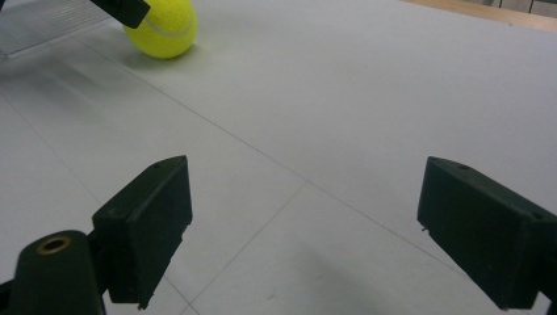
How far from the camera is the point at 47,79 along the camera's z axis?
273 millimetres

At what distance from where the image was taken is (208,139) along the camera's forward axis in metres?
0.21

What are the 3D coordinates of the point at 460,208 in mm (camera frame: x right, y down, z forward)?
(52, 15, 82)

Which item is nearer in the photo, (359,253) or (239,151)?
(359,253)

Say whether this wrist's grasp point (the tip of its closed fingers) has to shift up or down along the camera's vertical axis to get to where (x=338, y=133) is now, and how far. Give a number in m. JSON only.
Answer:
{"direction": "up", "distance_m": 0.024}

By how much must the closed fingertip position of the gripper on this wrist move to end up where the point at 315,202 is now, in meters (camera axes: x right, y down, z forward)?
(0.013, 0.020, 0.055)

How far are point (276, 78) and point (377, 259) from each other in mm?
173

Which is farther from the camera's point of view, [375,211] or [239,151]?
[239,151]

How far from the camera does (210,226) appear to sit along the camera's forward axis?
0.16 meters

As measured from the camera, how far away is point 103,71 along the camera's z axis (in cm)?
27.8

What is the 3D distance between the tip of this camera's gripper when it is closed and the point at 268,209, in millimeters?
60

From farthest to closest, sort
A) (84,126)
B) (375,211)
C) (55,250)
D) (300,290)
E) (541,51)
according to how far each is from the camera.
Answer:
(541,51) → (84,126) → (375,211) → (300,290) → (55,250)

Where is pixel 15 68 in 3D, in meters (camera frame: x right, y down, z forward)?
(-0.267, -0.090, 0.288)

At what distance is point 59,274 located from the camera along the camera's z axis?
0.170ft

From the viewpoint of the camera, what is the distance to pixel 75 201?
0.18 meters

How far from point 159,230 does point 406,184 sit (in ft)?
0.48

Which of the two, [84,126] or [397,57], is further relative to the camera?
[397,57]

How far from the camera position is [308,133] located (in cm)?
20.6

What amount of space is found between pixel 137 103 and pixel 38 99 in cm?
9.4

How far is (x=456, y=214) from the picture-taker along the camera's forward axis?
83 millimetres

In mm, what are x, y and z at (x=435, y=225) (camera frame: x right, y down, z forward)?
(51, 22, 93)

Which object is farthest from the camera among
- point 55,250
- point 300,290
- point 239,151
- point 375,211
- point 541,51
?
point 541,51

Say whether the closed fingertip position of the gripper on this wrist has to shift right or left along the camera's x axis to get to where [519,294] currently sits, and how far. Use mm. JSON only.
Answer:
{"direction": "right", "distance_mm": 48}

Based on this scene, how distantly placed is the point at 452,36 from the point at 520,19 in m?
0.14

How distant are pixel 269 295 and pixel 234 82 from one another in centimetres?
18.2

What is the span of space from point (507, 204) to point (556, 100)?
227mm

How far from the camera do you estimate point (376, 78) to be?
9.76 inches
